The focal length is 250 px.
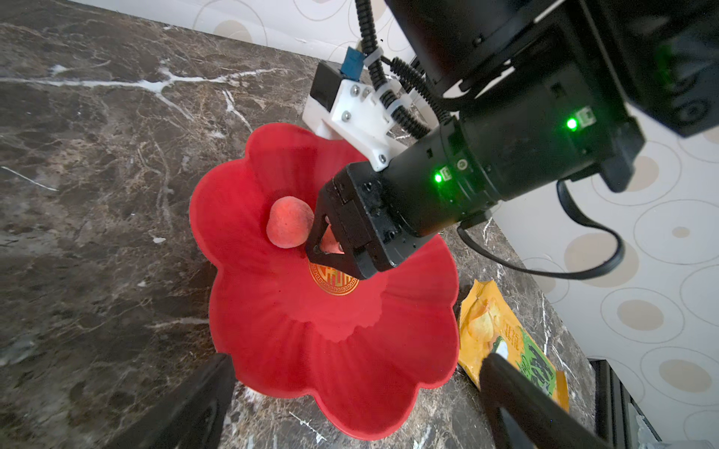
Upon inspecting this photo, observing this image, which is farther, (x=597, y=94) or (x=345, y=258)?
(x=345, y=258)

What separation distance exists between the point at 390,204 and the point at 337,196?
1.40 inches

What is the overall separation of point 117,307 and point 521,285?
0.554 meters

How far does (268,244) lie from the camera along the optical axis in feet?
0.735

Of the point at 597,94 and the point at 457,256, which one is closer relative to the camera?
the point at 597,94

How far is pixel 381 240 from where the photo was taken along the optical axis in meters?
0.151

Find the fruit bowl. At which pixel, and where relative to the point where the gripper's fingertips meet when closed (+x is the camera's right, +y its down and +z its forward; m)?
(272, 318), offset (-0.063, 0.016, 0.093)

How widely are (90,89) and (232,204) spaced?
15.6 cm

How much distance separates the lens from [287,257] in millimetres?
231

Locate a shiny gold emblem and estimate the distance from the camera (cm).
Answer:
(334, 281), 24.8 cm

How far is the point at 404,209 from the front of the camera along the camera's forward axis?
0.161 m

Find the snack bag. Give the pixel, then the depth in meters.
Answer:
(506, 334), 0.338 meters

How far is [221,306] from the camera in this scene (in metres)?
0.144

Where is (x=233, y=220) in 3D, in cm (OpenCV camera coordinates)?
(-9.1, -0.3, 18.6)

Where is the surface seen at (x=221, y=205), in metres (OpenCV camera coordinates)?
(-0.094, -0.012, 0.176)

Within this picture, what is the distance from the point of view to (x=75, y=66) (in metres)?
0.207

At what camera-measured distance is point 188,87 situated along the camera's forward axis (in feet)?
0.854

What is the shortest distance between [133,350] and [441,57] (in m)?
0.227

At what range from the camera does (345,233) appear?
0.551ft

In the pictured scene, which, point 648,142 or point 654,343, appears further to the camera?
point 654,343
